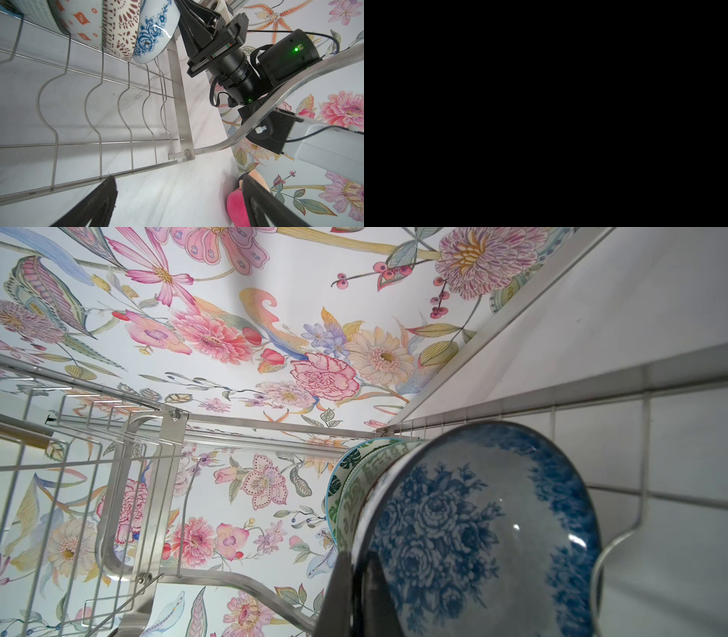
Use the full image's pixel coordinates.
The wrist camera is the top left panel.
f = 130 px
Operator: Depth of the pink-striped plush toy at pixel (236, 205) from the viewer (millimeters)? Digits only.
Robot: 347
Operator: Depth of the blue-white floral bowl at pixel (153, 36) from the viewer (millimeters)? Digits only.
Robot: 168
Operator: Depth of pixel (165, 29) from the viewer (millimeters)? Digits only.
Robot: 168
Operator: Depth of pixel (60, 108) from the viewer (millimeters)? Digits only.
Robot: 162
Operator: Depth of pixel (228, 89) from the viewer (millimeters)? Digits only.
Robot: 233
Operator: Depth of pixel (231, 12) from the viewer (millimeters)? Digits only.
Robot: 233
